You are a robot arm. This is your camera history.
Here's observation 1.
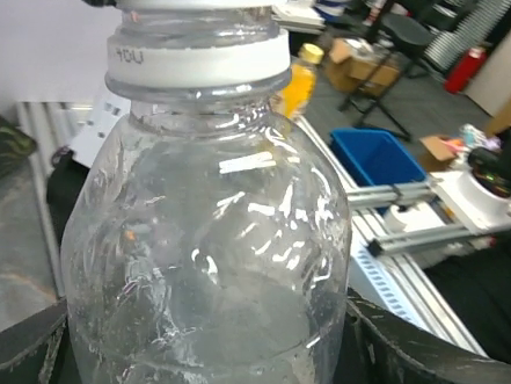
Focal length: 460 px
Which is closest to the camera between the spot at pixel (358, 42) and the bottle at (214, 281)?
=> bottle at (214, 281)
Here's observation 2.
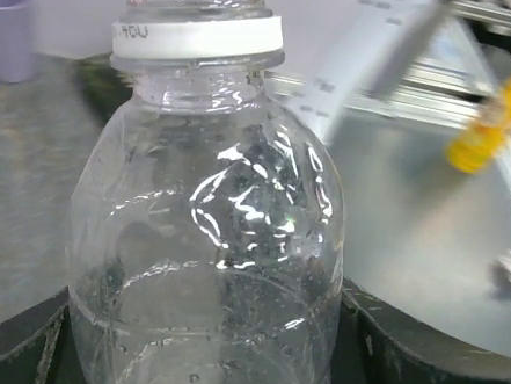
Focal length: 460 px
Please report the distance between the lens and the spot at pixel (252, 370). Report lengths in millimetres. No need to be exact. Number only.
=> 81
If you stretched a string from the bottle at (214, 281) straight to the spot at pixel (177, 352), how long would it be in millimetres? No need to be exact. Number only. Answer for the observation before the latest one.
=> 15
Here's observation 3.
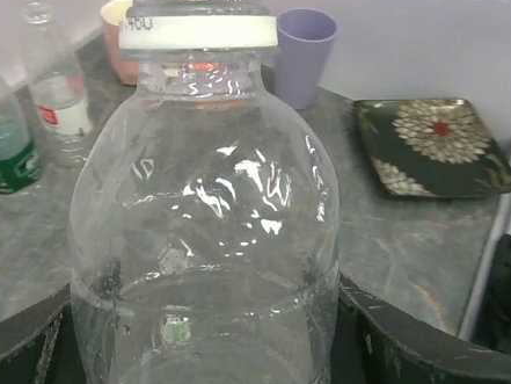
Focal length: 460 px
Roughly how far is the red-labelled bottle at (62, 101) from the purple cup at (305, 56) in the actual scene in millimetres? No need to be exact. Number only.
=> 328
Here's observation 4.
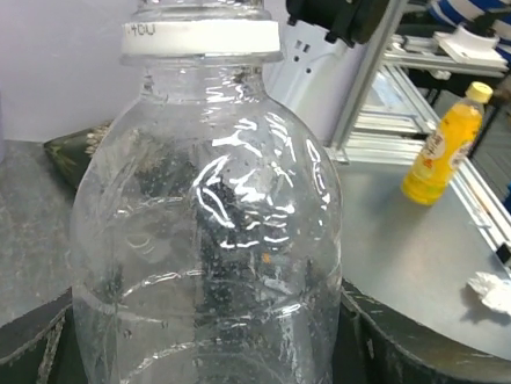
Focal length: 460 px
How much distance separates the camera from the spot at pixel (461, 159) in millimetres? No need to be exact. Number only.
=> 782
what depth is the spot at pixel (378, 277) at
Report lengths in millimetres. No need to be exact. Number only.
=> 681
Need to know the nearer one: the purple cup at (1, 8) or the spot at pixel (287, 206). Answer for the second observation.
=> spot at pixel (287, 206)
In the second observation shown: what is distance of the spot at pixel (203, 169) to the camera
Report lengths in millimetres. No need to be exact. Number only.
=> 80
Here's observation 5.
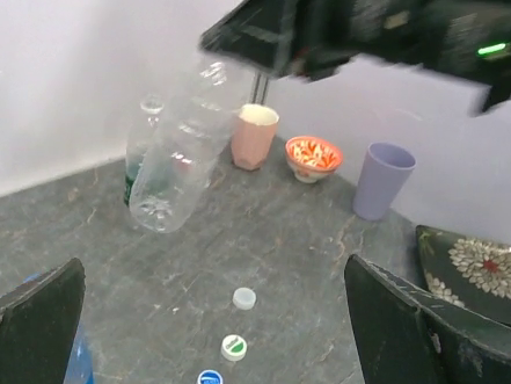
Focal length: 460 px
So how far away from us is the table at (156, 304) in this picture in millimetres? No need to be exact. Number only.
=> 608
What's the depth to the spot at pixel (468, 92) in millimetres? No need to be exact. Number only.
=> 809
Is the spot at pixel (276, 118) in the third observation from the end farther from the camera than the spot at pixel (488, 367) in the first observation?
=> Yes
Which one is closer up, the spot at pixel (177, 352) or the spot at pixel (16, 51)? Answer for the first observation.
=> spot at pixel (177, 352)
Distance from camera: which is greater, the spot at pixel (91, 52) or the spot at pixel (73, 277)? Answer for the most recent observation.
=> spot at pixel (91, 52)
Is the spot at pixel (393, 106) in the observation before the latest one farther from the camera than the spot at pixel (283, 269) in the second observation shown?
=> Yes
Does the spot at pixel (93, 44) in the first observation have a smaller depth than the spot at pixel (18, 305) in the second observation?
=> No
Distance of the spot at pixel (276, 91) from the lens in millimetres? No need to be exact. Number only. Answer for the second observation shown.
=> 801
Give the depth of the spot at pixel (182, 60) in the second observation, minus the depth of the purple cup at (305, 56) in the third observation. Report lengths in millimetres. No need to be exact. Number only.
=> -560
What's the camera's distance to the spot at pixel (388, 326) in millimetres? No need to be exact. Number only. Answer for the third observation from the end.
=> 92
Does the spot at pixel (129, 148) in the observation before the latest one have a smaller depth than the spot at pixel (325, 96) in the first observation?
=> Yes
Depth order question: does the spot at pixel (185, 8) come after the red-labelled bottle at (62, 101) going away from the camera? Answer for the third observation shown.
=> No
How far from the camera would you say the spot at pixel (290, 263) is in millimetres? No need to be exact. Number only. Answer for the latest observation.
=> 728
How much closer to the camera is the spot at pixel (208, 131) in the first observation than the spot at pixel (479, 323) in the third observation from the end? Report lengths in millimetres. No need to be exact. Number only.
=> 423
